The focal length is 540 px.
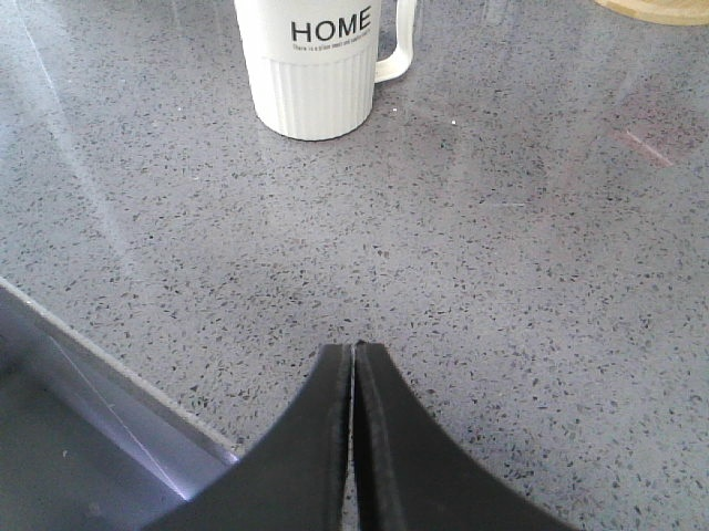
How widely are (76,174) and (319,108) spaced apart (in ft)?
0.473

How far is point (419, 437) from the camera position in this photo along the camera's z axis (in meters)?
0.077

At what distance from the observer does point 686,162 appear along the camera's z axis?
329 millimetres

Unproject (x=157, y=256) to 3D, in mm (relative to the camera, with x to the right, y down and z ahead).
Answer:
(-99, 2, 280)

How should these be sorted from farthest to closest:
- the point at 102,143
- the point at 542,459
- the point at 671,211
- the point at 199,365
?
the point at 102,143 > the point at 671,211 > the point at 199,365 > the point at 542,459

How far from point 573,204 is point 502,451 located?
5.98 inches

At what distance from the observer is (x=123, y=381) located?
0.245 m

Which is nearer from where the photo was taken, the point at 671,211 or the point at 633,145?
the point at 671,211

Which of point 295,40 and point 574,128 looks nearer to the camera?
point 295,40

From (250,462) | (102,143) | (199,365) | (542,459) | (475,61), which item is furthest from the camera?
(475,61)

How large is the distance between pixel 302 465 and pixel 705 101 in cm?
40.3

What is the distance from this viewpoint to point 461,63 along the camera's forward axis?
388 millimetres

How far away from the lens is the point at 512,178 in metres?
0.317

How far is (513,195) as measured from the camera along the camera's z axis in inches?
12.17

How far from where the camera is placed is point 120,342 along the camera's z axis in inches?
9.79

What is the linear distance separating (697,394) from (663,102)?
213mm

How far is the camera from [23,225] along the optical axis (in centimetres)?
29.2

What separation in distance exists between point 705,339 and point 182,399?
237 mm

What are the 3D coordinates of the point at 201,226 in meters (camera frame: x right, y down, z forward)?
(-0.080, -0.014, 0.292)

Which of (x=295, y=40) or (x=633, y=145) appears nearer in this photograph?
(x=295, y=40)

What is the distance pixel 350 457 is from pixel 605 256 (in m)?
0.206

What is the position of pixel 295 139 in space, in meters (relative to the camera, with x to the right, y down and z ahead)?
(-0.034, -0.069, 0.335)

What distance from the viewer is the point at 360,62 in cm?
30.0
